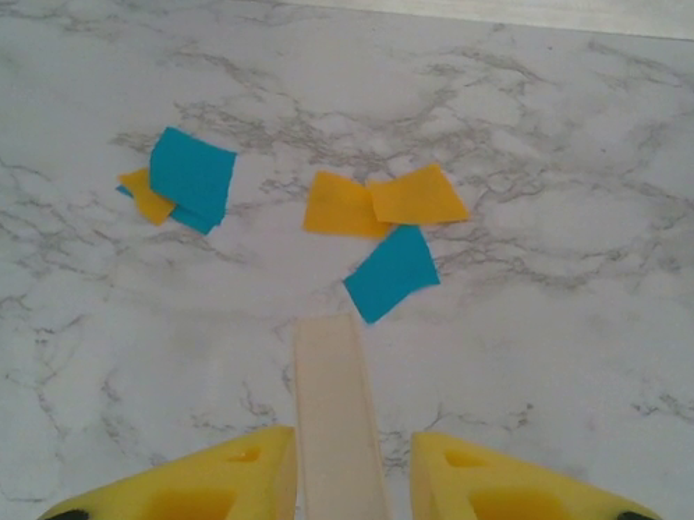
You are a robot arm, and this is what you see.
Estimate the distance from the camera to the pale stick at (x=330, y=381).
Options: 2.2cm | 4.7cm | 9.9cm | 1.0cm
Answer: 9.9cm
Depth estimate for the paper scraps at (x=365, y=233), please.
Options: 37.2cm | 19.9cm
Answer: 37.2cm
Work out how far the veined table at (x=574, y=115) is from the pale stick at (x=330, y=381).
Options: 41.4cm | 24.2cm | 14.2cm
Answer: 41.4cm
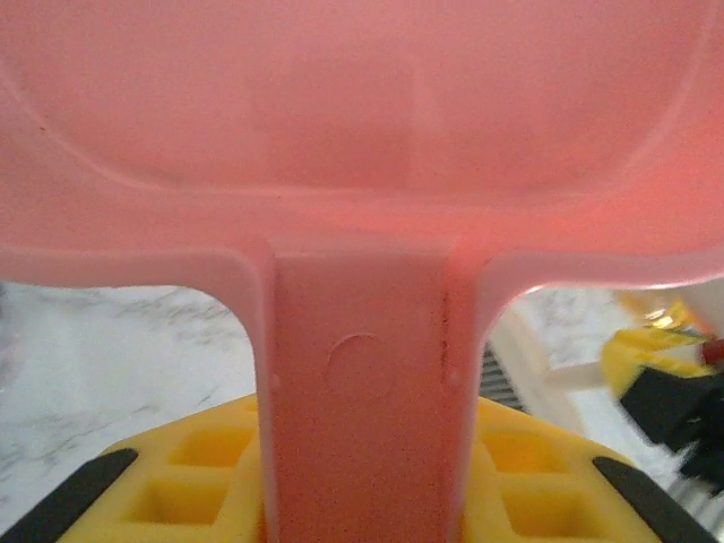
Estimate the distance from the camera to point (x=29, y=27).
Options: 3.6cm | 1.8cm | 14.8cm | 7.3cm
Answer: 7.3cm
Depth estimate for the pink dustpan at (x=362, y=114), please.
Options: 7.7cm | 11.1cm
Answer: 7.7cm
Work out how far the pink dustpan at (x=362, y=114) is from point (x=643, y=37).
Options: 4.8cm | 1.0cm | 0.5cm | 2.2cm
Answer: 4.8cm
